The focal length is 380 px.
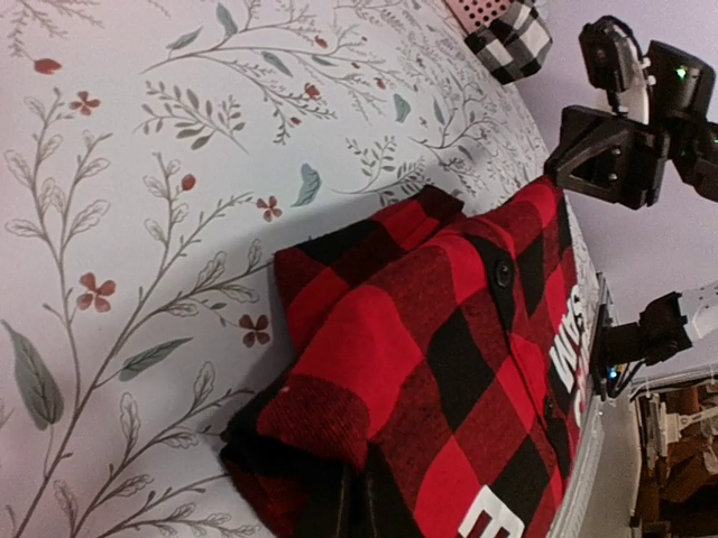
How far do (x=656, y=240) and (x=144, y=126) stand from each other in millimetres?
807

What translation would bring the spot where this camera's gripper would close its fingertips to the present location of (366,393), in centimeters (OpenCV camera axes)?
(0.2, -1.8, 0.2)

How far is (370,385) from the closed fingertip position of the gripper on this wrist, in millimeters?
20

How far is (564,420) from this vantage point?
195 millimetres

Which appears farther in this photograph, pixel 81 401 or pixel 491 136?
pixel 491 136

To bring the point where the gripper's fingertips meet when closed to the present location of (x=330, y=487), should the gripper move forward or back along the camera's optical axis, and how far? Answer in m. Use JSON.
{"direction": "back", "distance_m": 0.023}

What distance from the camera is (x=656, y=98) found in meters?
0.247

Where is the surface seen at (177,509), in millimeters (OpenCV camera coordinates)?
(-60, 84, 102)

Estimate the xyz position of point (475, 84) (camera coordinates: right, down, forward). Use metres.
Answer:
(0.148, -0.222, 0.423)

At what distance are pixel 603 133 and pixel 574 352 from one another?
163mm

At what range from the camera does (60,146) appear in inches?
4.17

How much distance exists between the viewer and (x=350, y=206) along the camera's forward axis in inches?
7.95

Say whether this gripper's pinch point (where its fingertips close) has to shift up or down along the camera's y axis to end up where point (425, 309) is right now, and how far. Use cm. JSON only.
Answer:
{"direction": "up", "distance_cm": 3.6}

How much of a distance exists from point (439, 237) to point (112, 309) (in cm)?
12.7

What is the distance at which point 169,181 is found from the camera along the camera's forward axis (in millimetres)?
136

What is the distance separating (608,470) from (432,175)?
21.30 inches

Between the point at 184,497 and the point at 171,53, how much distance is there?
18.6 centimetres

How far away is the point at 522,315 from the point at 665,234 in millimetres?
645

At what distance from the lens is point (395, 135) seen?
0.254 m

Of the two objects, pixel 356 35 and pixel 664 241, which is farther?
pixel 664 241

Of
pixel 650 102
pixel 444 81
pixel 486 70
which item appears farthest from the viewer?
pixel 486 70

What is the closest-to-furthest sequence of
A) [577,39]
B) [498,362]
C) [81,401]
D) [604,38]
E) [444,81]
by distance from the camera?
[81,401]
[498,362]
[604,38]
[444,81]
[577,39]

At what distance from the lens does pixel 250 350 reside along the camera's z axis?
0.462 feet

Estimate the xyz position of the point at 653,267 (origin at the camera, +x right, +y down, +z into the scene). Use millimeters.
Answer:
(598, 7, 609)

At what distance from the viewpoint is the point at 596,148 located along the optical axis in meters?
0.233

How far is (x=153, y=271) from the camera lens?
12.3 cm

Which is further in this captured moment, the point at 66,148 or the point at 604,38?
the point at 604,38
